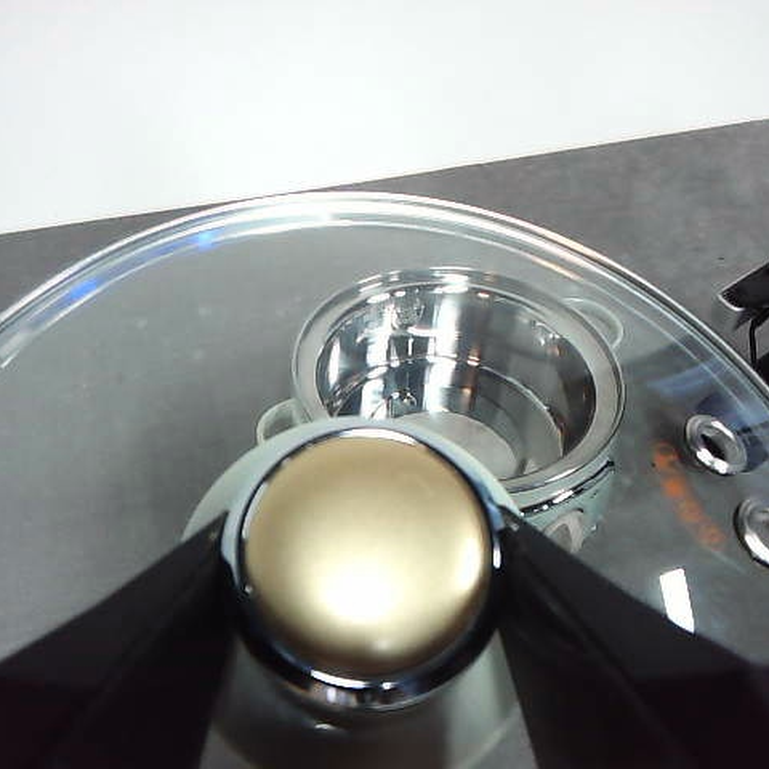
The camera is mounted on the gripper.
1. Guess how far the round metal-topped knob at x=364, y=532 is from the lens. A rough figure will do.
4 inches
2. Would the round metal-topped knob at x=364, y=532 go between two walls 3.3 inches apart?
yes
